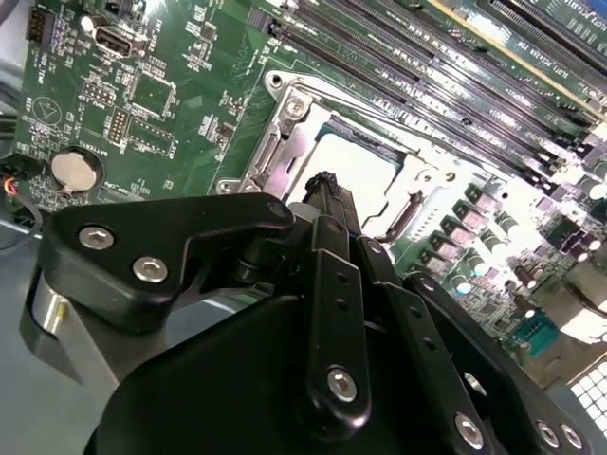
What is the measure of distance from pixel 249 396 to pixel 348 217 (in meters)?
0.090

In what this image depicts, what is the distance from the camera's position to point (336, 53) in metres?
0.154

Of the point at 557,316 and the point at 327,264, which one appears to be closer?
the point at 327,264

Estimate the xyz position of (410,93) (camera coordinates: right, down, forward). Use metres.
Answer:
(0.047, -0.057, 0.162)

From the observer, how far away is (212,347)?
0.069 metres

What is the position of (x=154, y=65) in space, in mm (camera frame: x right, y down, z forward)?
(-63, -67, 158)

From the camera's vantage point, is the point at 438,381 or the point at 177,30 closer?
the point at 438,381

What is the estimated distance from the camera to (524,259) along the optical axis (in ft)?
0.685

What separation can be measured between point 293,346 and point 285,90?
118mm

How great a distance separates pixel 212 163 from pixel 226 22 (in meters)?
0.061

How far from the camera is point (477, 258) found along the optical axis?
0.205 metres

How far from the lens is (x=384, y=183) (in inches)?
7.00

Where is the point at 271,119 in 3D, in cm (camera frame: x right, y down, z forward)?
(-1.3, -4.6, 16.5)

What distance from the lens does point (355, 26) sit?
149 mm

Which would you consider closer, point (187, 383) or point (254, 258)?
point (187, 383)

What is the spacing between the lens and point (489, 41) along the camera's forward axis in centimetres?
15.1

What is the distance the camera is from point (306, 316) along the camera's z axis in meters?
0.081

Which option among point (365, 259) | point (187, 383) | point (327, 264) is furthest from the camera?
point (365, 259)

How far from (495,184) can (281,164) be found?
0.353ft

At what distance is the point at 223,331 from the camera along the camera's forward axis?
0.242 ft

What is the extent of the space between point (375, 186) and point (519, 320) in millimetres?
138

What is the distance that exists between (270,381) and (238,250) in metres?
0.048

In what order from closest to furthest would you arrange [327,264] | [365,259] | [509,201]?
[327,264]
[365,259]
[509,201]
